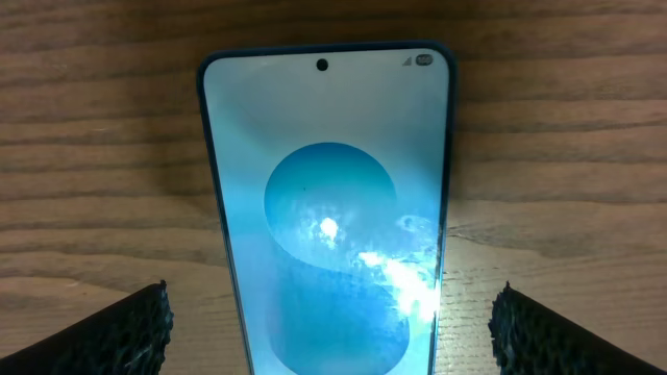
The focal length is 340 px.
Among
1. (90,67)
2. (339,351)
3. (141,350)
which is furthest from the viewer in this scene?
(339,351)

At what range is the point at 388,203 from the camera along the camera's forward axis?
10.9 centimetres

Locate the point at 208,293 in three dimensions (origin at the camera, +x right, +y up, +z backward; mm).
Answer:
(-51, -42, -135)

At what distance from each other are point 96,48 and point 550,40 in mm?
138

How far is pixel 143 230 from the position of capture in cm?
12.6

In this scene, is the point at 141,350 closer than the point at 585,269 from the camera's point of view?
Yes

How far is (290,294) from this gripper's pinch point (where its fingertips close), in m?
0.033

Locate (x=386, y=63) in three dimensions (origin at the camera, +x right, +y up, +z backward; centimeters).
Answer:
(1.4, 3.5, -9.4)

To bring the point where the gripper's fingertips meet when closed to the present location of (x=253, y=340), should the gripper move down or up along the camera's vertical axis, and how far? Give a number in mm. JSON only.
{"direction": "down", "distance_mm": 26}

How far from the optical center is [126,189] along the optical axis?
12.0cm

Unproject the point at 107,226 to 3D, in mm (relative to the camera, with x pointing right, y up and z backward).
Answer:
(-86, -14, -126)

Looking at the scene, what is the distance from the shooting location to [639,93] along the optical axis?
0.103 metres

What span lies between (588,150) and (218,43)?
123mm

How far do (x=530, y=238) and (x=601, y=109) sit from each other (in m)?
0.048

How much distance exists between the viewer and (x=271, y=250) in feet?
0.384

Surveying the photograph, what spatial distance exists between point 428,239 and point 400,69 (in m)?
0.055

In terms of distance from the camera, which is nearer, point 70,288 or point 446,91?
point 446,91

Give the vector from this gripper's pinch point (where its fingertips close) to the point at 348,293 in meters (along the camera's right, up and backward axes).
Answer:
(0.005, -0.004, -0.027)

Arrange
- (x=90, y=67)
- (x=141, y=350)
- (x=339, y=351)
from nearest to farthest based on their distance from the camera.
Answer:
(x=141, y=350) < (x=90, y=67) < (x=339, y=351)

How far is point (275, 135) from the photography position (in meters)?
0.103

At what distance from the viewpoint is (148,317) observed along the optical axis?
8.6 centimetres

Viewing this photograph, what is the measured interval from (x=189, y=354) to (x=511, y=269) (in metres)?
0.138

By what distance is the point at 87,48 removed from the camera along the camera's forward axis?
0.104 m

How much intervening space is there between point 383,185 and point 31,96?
0.387 ft

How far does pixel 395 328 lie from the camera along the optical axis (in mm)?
127

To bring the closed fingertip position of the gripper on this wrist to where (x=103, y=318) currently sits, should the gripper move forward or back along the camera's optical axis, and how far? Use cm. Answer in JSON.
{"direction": "back", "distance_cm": 2.4}
